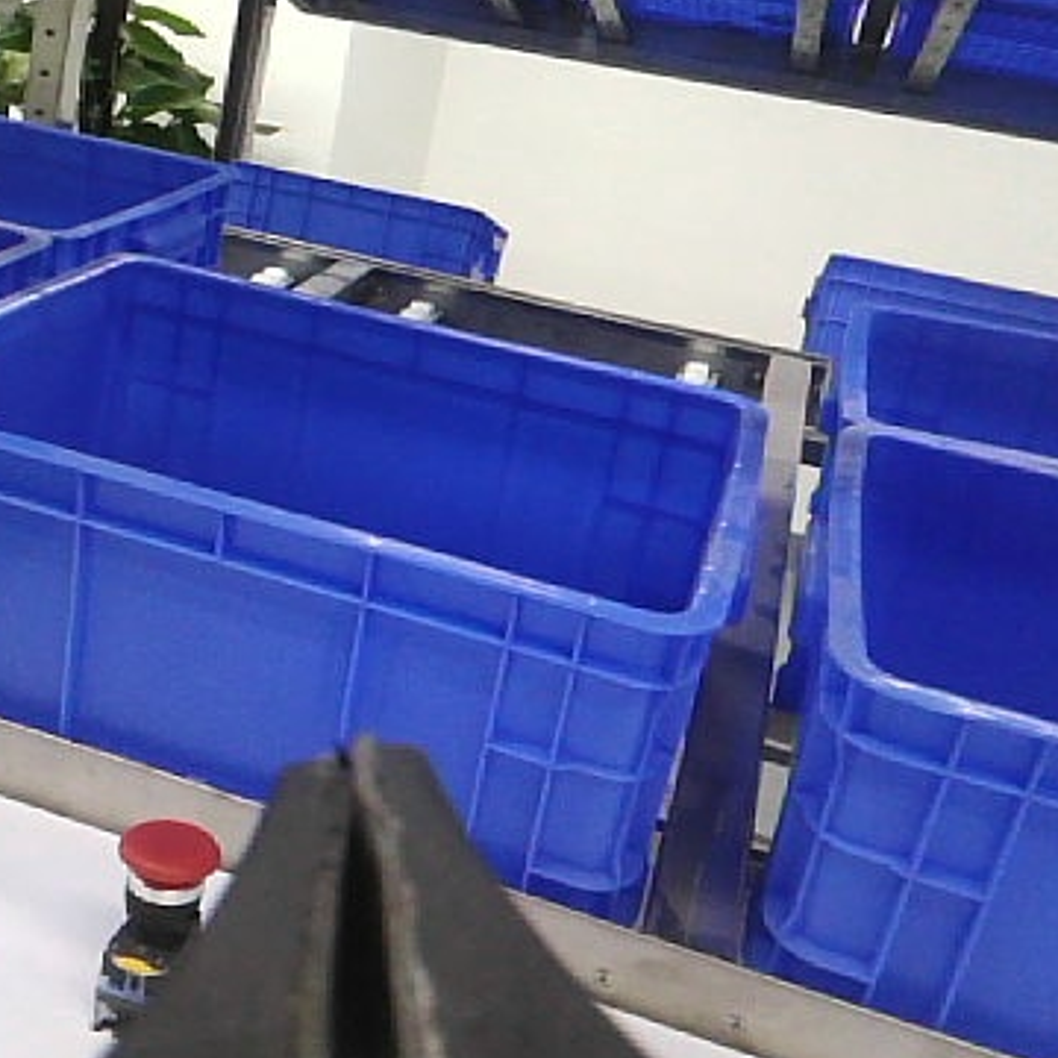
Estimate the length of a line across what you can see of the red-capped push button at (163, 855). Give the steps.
True size ≈ 3.7 cm
Edge pixels: (121, 855), (221, 855)
Size in the image = 221 − 121 = 100 px
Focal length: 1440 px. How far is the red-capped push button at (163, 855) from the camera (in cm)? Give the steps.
Distance from the camera = focal length × true size / size in the image = 1440 × 3.7 / 100 = 53.3 cm
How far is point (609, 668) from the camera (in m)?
0.595
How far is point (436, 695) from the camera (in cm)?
62.9
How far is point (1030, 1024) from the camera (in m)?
0.590
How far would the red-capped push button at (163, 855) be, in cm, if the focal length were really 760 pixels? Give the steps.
Distance from the camera = focal length × true size / size in the image = 760 × 3.7 / 100 = 28.1 cm
